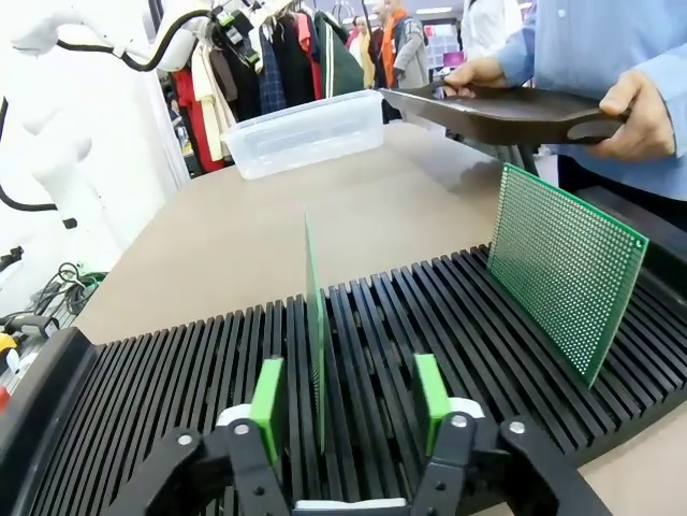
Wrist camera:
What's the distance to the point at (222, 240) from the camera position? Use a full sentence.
From the viewpoint of this photo, the point at (222, 240) is 48.3 centimetres away.
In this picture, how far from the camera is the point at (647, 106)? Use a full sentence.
The point at (647, 106) appears at a camera distance of 23.4 centimetres.
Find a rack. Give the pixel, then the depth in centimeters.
(162, 376), 22.7 centimetres
